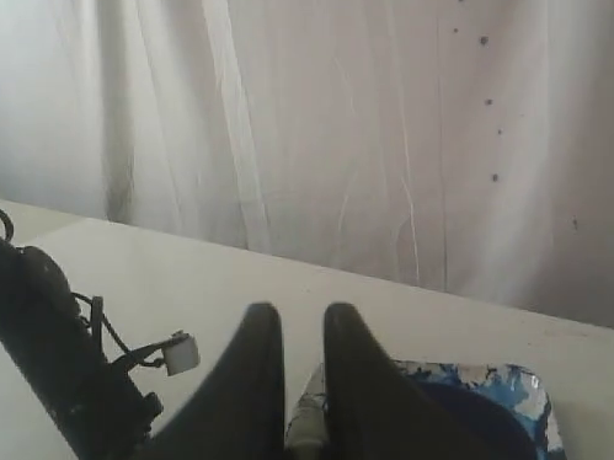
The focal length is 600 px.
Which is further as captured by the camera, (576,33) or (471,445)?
(576,33)

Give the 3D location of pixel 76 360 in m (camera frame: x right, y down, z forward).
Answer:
(-0.174, 0.098, 0.463)

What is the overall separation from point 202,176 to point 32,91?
63.9 centimetres

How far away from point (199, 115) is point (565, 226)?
0.688m

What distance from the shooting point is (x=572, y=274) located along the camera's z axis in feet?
2.684

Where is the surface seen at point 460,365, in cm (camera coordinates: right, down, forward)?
(16.0, 14.1, 65.0)

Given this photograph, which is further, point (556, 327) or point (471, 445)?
point (556, 327)

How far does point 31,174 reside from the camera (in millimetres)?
1686

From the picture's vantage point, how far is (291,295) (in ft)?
2.924

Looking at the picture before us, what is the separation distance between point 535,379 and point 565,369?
0.076 metres

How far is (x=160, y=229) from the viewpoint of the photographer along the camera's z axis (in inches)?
54.26

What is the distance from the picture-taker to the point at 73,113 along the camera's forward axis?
57.20 inches

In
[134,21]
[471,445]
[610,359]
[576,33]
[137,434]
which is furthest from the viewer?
[134,21]

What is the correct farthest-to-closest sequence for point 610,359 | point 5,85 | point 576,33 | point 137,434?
point 5,85, point 576,33, point 610,359, point 137,434

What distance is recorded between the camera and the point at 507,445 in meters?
0.557

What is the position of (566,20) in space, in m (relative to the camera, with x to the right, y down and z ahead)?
(0.310, -0.251, 0.724)

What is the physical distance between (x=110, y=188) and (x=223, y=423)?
1460 mm

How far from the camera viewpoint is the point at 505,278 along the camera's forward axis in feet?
2.879

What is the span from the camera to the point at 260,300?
88.5 cm

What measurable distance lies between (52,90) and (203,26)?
59.8cm

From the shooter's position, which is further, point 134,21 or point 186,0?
point 134,21

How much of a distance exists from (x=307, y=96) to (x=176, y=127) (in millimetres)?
352

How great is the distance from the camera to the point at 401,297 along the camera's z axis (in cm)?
84.9
